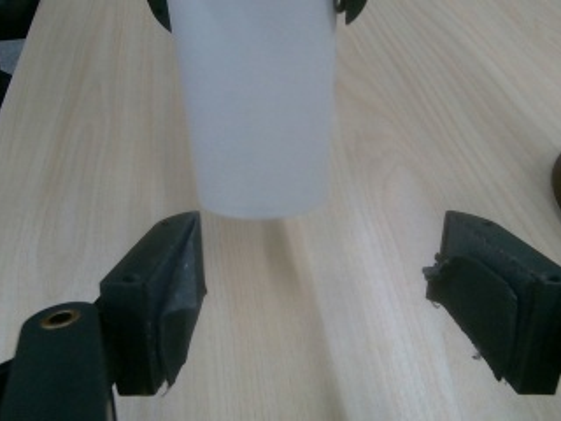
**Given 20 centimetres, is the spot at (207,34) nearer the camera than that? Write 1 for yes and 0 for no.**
1

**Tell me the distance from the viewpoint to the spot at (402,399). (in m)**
0.156

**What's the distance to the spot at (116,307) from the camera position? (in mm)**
67

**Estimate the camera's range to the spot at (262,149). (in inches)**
5.1

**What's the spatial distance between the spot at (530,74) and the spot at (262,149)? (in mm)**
249

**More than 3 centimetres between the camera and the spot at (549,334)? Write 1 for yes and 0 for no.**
1

